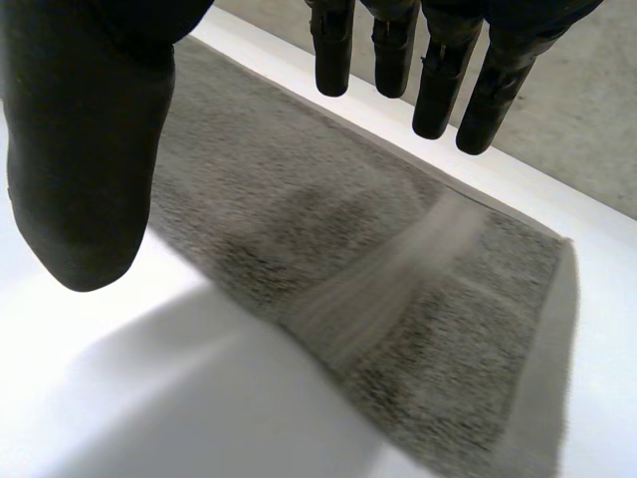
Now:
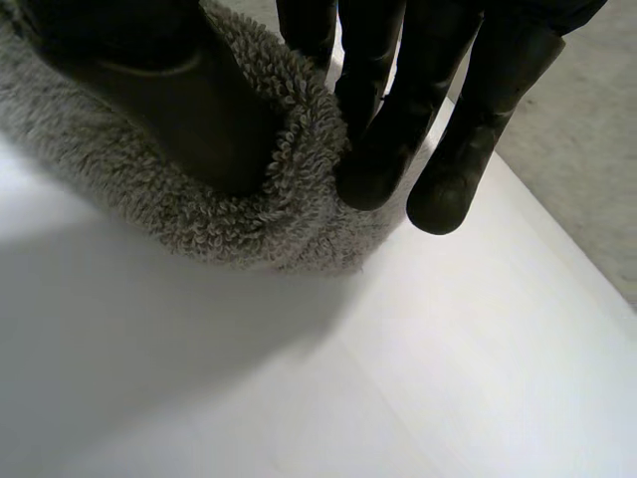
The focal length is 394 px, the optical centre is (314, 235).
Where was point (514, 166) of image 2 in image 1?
[529, 161]
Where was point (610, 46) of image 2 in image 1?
[579, 24]
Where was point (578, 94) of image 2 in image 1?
[566, 75]
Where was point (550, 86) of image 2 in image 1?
[536, 77]
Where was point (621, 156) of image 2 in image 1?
[634, 118]
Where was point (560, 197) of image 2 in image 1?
[589, 175]
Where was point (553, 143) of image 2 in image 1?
[560, 128]
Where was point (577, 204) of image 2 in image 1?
[609, 176]
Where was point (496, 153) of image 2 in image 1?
[507, 155]
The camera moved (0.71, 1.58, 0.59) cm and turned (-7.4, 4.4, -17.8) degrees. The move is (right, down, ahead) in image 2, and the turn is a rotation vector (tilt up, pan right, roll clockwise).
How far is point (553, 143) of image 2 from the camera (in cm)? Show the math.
Same point in image 1: (560, 128)
Lens distortion: small
Corrected for the turn = (560, 128) rotated by (7.4, -4.4, 17.8) degrees = (555, 155)
Parallax in y = 155 - 143 = 12 px
Pixels from centre = 155 - 235 = -80 px
Depth = (focal length · move down - pixels from centre · move ahead) / parallax = (394 · 1.58 - (-80) · 0.59) / 12 = (622.52 - (-47.2)) / 12 = 669.72 / 12 = 55.8 cm
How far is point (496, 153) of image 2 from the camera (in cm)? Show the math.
Same point in image 1: (507, 155)
Lens distortion: small
Corrected for the turn = (507, 155) rotated by (7.4, -4.4, 17.8) degrees = (498, 164)
Parallax in y = 164 - 153 = 11 px
Pixels from centre = 164 - 235 = -71 px
Depth = (focal length · move down - pixels from centre · move ahead) / parallax = (394 · 1.58 - (-71) · 0.59) / 11 = (622.52 - (-41.89)) / 11 = 664.41 / 11 = 60.4 cm
